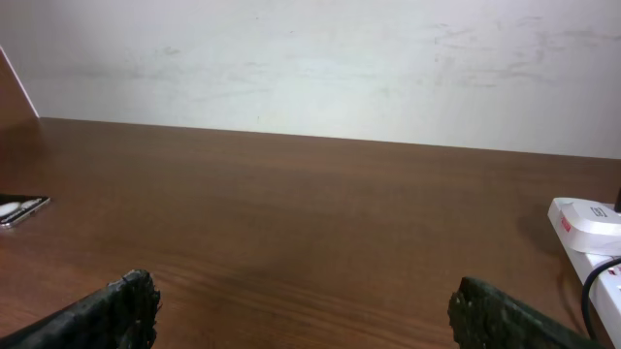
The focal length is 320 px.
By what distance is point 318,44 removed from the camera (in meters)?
0.573

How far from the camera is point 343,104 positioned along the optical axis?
609mm

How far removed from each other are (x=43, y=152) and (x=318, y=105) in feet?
1.948

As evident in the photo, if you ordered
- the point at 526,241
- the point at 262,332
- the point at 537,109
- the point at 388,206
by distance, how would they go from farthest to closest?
the point at 537,109 > the point at 388,206 > the point at 526,241 > the point at 262,332

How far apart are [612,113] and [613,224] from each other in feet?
1.037

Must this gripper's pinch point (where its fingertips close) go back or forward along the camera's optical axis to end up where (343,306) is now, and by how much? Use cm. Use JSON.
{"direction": "forward", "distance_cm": 19.7}

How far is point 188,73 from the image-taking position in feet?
2.239

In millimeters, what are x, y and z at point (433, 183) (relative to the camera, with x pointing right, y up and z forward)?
(188, -15, 471)

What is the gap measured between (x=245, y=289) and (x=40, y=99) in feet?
3.047

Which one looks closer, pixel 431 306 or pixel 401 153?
pixel 431 306

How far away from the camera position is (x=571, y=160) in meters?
0.510

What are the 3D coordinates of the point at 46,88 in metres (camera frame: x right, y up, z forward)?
(-0.702, 0.228, 0.837)

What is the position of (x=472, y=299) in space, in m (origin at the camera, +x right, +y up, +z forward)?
(0.045, -0.034, 0.086)

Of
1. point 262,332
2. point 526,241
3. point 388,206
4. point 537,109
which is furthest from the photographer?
point 537,109

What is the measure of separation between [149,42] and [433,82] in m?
0.590

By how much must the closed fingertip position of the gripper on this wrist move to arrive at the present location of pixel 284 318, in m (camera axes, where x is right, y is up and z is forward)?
(-0.020, -0.096, 0.189)

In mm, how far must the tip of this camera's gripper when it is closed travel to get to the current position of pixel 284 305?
222

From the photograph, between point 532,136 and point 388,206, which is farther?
point 532,136

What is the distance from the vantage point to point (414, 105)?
0.570 metres

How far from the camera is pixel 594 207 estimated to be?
0.305 metres

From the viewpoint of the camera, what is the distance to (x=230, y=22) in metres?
0.604

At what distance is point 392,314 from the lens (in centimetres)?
28.2

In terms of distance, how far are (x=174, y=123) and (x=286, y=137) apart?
29.6 cm

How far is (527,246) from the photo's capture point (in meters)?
0.346

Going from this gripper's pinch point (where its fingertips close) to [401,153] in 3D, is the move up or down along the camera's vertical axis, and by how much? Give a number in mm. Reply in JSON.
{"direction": "up", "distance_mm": 71}

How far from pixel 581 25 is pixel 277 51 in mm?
479

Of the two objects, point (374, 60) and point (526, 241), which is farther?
point (374, 60)
